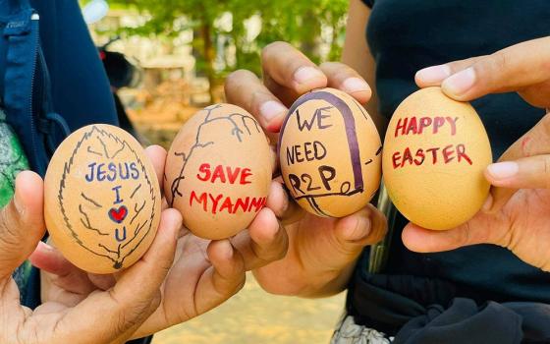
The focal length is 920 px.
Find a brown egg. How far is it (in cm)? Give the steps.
Pixel: (101, 199)
Opposite edges: (95, 124), (105, 271)
Apparent span = sqrt((105 - 95)^2 + (271 - 124)^2) = 147 px
Physical span: about 5.6 cm
Depth = focal length * physical span / apparent span = 920 * 5.6 / 147 = 35.0 cm
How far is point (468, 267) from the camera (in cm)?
42.1
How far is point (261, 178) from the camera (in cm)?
37.7
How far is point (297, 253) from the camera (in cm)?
45.8
